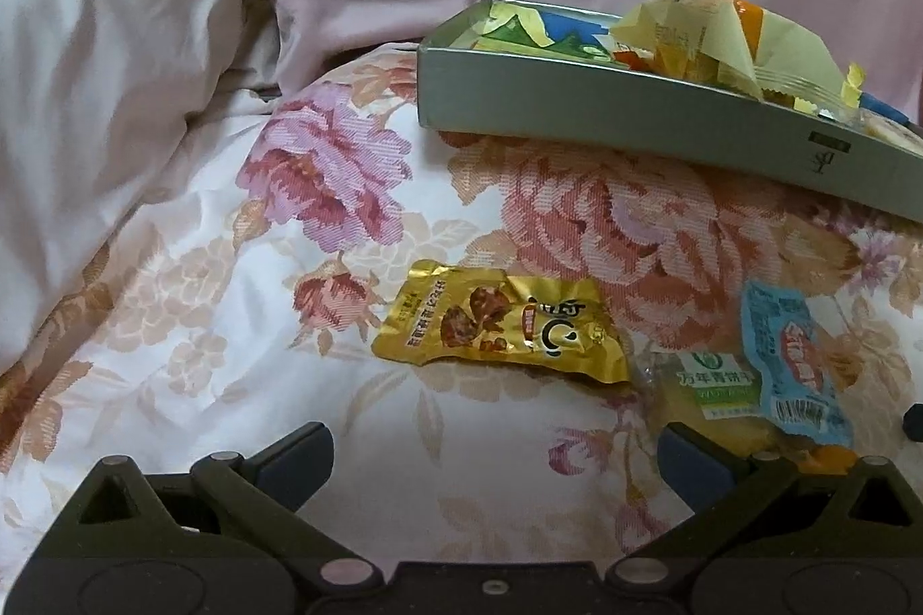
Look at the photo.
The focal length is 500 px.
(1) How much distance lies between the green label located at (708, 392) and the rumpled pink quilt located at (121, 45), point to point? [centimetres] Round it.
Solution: 31 centimetres.
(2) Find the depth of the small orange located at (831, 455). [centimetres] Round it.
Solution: 15 centimetres.
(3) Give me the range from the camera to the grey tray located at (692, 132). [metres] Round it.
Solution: 0.19 metres.
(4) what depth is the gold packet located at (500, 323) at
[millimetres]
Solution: 207 millimetres.
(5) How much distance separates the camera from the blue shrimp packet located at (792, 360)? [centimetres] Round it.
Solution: 19 centimetres.
